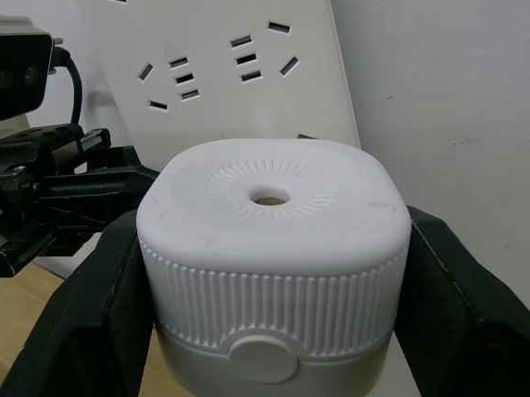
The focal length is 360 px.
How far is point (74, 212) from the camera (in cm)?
15.5
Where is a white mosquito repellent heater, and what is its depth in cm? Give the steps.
Position in the image: (271, 222)
Edge pixels: (145, 267), (404, 267)
Apparent size = 404 − 145 = 259 px
True size ≈ 5.0 cm
Depth = focal length × true size ÷ apparent size = 360 × 5.0 ÷ 259 = 6.9 cm
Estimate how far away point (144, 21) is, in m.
0.130
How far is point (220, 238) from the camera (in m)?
0.065
